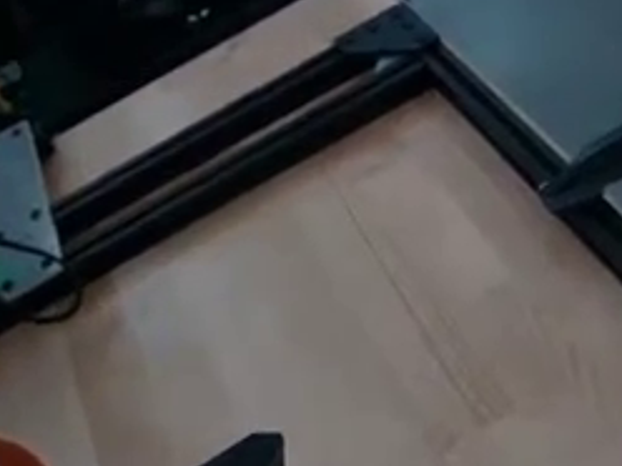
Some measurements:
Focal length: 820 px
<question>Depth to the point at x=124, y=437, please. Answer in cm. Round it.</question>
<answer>47 centimeters.</answer>
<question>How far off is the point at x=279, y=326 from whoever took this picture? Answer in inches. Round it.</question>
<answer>19 inches.</answer>
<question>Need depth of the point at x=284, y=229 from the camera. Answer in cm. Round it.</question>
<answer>53 centimeters.</answer>
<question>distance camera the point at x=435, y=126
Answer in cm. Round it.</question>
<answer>54 centimeters.</answer>
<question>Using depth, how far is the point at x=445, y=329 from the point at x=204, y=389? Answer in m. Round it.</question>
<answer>0.14 meters.</answer>
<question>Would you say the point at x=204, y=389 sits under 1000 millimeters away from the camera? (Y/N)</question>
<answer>Y.</answer>
